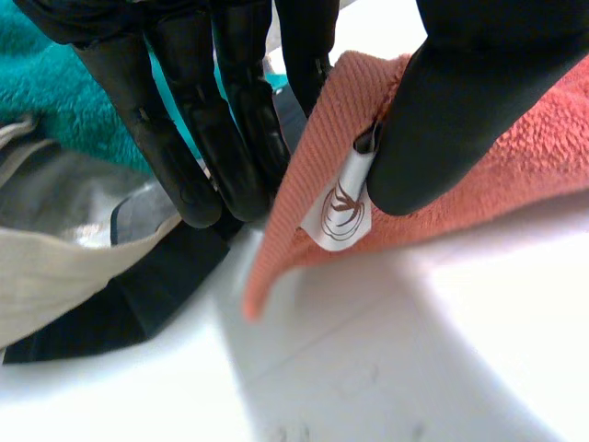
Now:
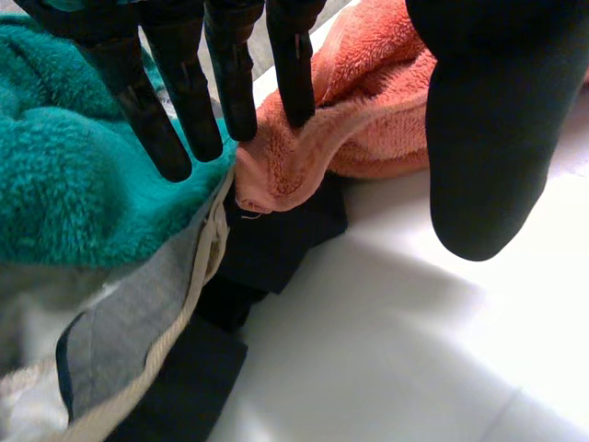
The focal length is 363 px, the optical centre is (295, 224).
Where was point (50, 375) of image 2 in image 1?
[105, 230]
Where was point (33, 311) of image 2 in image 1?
[98, 192]
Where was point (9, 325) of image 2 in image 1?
[83, 197]
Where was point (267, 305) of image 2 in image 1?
[253, 225]
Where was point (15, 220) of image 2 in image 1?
[97, 131]
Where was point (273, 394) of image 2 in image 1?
[239, 281]
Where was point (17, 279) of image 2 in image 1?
[91, 168]
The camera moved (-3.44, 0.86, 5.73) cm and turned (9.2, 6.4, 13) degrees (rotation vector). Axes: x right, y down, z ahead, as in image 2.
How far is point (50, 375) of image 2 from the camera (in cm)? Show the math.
In image 1: (105, 230)
Lens distortion: small
Corrected for the turn = (105, 230) rotated by (-9.2, -6.4, -13) degrees = (58, 343)
Shift in y = 343 - 375 = -32 px
Pixels from centre = 343 - 224 = 119 px
Depth = (focal length * move down - pixels from centre * move ahead) / shift = (363 * 0.86 - 119 * 5.73) / (-32) = (312.18 - 681.87) / (-32) = -369.69 / (-32) = 11.6 cm
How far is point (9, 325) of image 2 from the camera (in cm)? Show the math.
In image 1: (83, 197)
Lens distortion: small
Corrected for the turn = (83, 197) rotated by (-9.2, -6.4, -13) degrees = (28, 313)
Shift in x = 28 - 9 = 19 px
Pixels from centre = 28 - 295 = -267 px
Depth = (focal length * move right - pixels from centre * move ahead) / shift = (363 * (-3.44) - (-267) * 5.73) / 19 = (-1248.72 - (-1529.91)) / 19 = 281.19 / 19 = 14.8 cm
